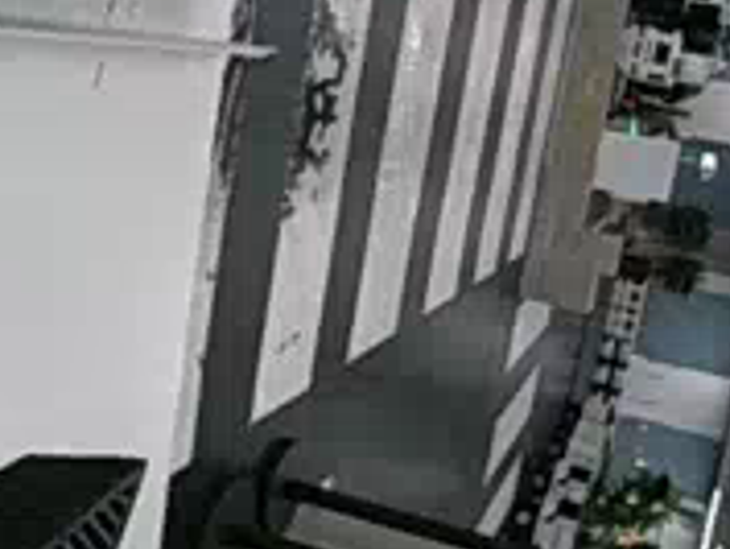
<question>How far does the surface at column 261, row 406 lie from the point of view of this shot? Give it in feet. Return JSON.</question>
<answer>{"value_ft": 9.1}</answer>
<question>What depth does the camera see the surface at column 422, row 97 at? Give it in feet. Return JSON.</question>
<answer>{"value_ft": 11.5}</answer>
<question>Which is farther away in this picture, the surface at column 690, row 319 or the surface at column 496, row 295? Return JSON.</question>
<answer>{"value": "surface at column 690, row 319"}</answer>
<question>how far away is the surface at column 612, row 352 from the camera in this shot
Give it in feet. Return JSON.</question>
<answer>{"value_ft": 48.5}</answer>
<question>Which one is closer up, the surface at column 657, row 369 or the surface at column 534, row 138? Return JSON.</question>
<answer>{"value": "surface at column 534, row 138"}</answer>
